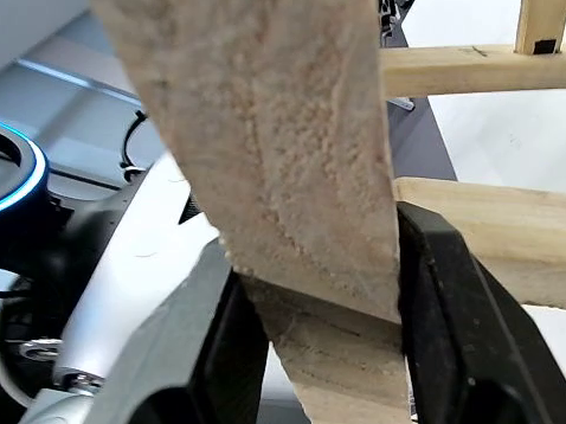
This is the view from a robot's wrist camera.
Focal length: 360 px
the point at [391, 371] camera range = 3.4 in.
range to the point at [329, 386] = 3.7 in.
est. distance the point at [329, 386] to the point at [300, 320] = 1.2 in.
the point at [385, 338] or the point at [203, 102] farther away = The point at [385, 338].
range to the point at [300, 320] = 2.9 in.
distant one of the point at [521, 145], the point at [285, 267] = The point at [521, 145].
